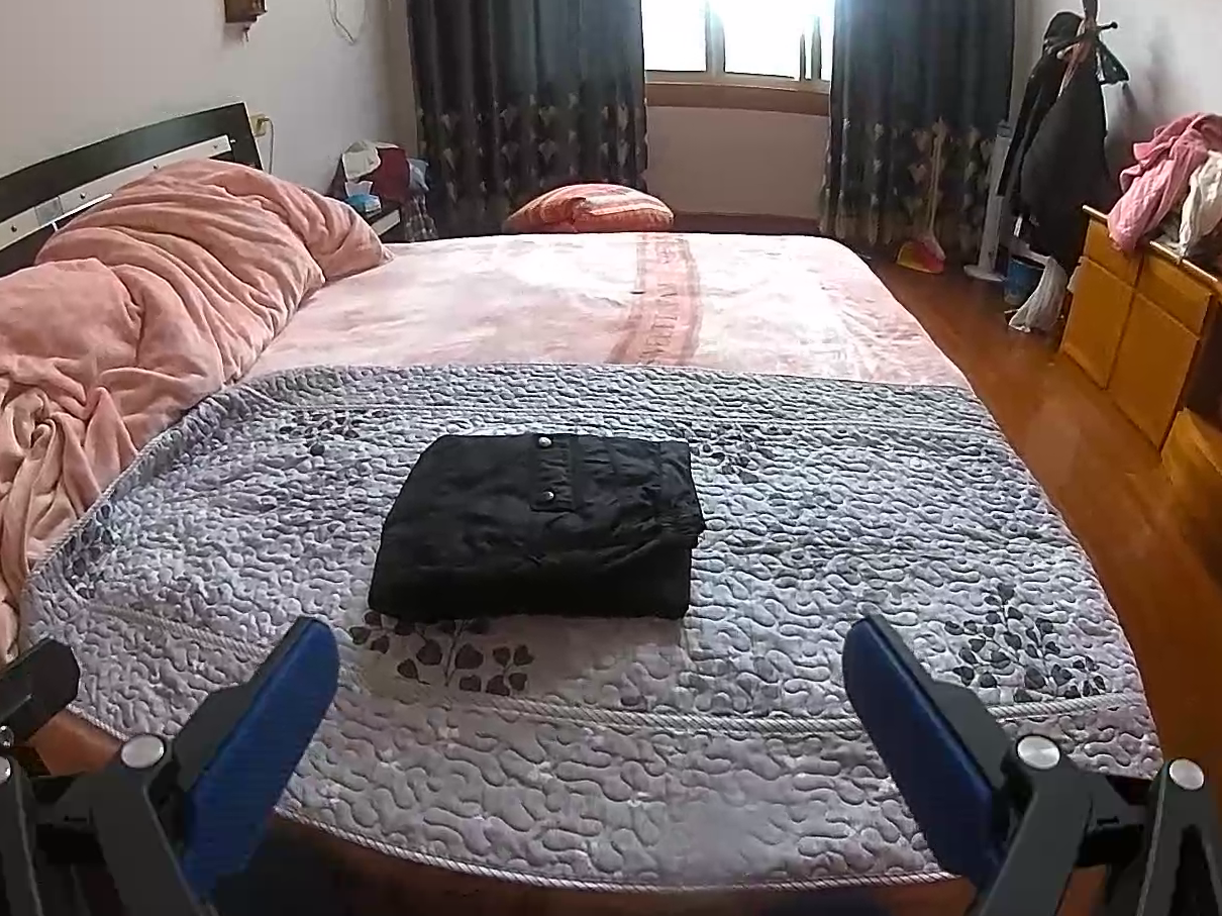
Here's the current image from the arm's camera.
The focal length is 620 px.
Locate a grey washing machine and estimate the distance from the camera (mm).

Not in frame

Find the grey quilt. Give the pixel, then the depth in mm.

(841, 498), 723 mm

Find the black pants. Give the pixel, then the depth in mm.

(540, 526), 614 mm

